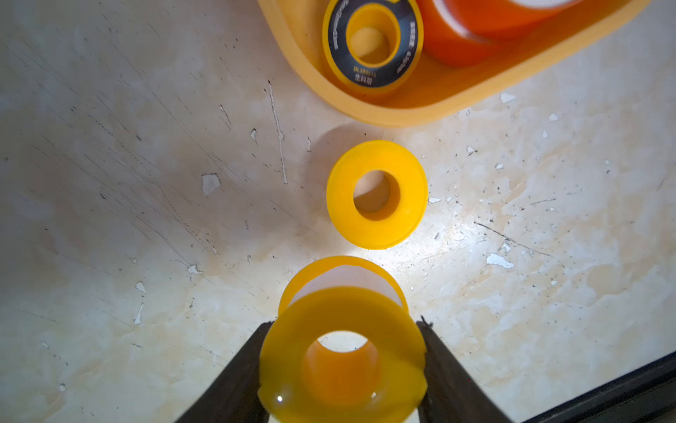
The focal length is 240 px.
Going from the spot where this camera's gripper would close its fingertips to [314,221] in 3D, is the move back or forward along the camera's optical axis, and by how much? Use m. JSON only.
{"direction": "forward", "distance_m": 0.059}

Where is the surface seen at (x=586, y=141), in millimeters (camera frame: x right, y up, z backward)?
(164, 39, -157)

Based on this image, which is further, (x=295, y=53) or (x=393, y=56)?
(x=393, y=56)

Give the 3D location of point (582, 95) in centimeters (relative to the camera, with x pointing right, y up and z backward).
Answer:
(15.6, 6.6, -15.2)

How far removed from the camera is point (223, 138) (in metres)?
0.143

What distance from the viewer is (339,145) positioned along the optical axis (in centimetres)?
14.8

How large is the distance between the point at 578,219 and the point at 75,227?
1.084 feet

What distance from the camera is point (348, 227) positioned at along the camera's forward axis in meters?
0.131

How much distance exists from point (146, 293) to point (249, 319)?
0.067 m

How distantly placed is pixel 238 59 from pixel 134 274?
0.464 feet

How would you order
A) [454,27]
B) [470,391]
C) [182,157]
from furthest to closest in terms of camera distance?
[182,157] → [454,27] → [470,391]

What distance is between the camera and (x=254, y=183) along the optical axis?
0.148 metres

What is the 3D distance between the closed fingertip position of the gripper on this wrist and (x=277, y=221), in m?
0.081

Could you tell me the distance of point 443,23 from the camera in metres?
0.118

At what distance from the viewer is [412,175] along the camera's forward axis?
0.423 ft

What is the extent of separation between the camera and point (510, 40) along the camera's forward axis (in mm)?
113

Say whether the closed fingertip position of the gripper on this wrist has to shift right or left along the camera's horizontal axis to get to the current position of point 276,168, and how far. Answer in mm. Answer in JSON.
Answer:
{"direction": "left", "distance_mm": 40}

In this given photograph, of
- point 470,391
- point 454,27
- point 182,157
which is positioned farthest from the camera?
point 182,157

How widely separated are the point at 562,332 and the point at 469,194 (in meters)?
0.128

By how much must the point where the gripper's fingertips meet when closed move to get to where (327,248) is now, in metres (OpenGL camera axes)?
(-0.009, 0.023, -0.062)

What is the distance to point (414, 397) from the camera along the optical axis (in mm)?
74

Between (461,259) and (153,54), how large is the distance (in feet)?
0.736

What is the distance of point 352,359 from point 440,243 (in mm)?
102

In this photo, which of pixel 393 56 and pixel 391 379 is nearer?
pixel 391 379

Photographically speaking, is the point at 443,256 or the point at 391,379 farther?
the point at 443,256

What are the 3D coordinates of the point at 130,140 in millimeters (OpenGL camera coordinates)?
(-124, 35, -140)

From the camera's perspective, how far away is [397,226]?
0.133 m
